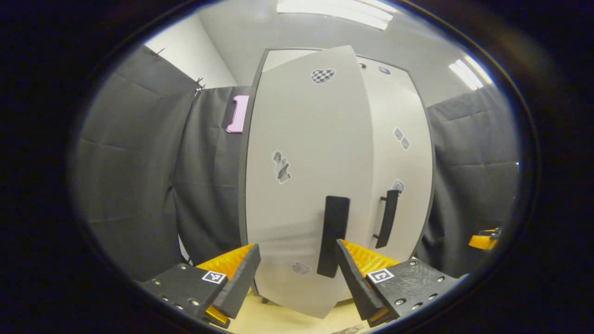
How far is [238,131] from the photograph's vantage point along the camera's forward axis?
0.838 meters

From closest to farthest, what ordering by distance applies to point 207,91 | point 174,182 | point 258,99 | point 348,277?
point 348,277 < point 258,99 < point 174,182 < point 207,91

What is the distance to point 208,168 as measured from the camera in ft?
2.525

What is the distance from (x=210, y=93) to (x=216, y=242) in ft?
3.857

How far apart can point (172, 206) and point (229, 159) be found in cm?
50.6

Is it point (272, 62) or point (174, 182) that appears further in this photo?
point (174, 182)

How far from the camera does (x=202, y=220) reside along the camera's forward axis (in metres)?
0.708

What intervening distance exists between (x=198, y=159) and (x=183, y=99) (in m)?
0.532

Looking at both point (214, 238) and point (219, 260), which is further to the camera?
point (214, 238)

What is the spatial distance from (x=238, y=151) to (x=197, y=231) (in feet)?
2.043

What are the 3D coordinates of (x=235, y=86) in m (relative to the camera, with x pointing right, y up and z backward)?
(-0.457, 0.702, -0.878)

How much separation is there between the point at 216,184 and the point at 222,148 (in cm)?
24.8

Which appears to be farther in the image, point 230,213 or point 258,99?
point 230,213

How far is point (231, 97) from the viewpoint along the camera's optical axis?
0.865 metres

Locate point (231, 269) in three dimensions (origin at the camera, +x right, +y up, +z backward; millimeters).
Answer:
(-48, -86, -79)

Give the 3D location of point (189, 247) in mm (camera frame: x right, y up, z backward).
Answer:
(-696, -581, -646)

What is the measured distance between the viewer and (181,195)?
692 millimetres

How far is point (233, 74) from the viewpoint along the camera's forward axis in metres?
1.773

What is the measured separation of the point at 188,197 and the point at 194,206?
0.071 m

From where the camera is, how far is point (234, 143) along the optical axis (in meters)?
0.826

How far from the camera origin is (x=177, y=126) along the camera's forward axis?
691 mm

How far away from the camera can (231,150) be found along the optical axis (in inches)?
32.14

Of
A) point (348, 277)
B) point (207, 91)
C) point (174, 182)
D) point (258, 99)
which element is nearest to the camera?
point (348, 277)
